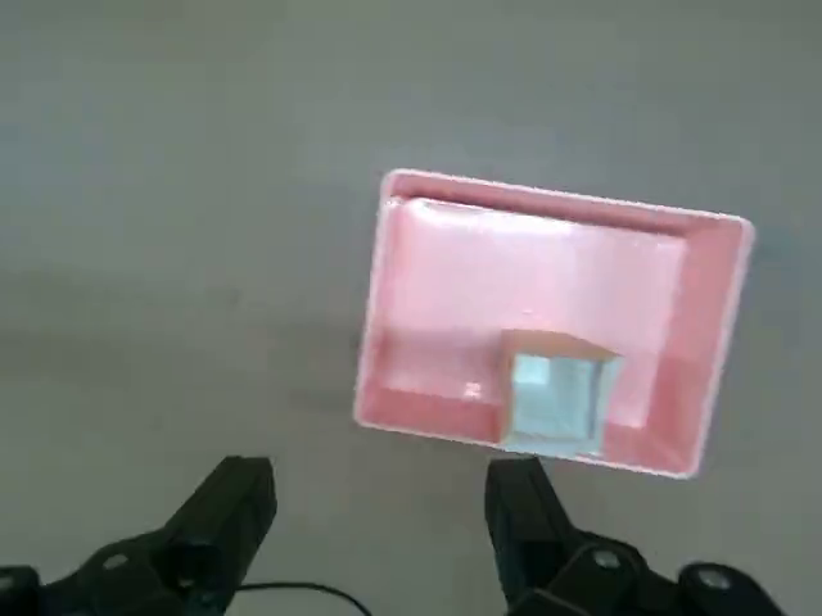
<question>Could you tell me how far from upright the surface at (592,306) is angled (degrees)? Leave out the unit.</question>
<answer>90</answer>
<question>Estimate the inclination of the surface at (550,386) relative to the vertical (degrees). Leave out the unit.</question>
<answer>77</answer>
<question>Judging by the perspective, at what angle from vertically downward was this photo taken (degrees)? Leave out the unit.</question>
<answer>8</answer>
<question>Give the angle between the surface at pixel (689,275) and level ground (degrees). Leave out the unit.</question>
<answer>86</answer>
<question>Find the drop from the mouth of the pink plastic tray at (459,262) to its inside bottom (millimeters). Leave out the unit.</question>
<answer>98</answer>
